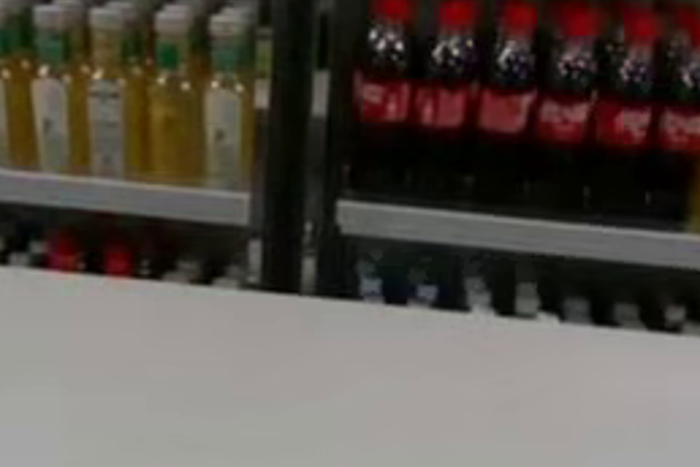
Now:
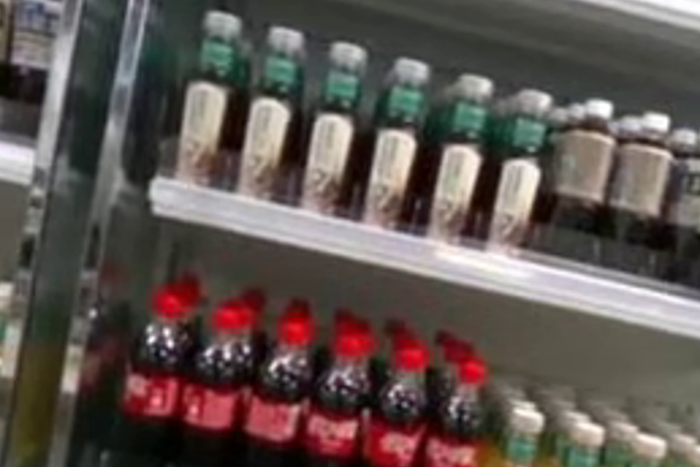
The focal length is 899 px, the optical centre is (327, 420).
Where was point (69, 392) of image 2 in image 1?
[319, 109]
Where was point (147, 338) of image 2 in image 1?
[374, 44]
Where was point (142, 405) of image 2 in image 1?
[379, 113]
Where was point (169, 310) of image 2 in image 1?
[396, 14]
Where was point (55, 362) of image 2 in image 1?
[301, 81]
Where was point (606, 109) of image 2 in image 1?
out of view
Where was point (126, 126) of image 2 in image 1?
out of view
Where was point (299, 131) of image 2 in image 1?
out of view
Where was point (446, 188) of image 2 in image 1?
out of view
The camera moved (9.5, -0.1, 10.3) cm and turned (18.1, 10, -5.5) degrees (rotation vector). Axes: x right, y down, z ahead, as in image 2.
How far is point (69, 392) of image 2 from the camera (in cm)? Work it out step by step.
In image 1: (319, 109)
Lens distortion: small
Corrected for the turn = (319, 109) rotated by (-18.1, -10, 5.5) degrees = (180, 396)
Disparity in x = 180 − 69 = 111 px
Pixels from centre = 180 − 327 = -147 px
Depth = (focal length × move right − pixels from centre × move ahead) ÷ disparity = (899 × 9.5 − (-147) × 10.3) ÷ 111 = (8540.5 − (-1514.1)) ÷ 111 = 10054.6 ÷ 111 = 90.6 cm
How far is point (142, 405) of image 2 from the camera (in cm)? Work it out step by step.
In image 1: (379, 113)
Lens distortion: small
Corrected for the turn = (379, 113) rotated by (-18.1, -10, 5.5) degrees = (236, 407)
Disparity in x = 236 − 142 = 94 px
Pixels from centre = 236 − 327 = -91 px
Depth = (focal length × move right − pixels from centre × move ahead) ÷ disparity = (899 × 9.5 − (-91) × 10.3) ÷ 94 = (8540.5 − (-937.3)) ÷ 94 = 9477.8 ÷ 94 = 100.8 cm
